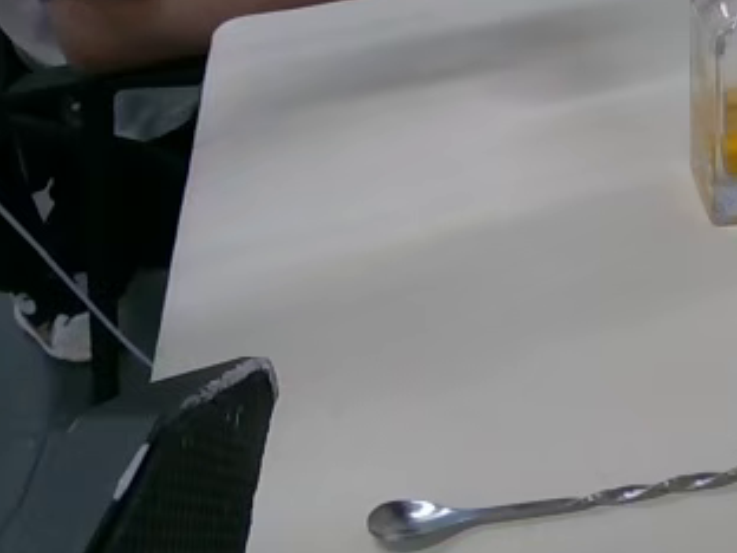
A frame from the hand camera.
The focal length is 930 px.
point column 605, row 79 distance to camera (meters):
0.489
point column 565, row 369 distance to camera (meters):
0.320
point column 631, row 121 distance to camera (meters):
0.449
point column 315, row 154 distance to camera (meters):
0.480
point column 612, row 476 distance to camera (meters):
0.279
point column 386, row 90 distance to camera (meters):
0.526
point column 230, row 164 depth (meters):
0.488
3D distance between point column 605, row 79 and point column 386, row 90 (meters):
0.122
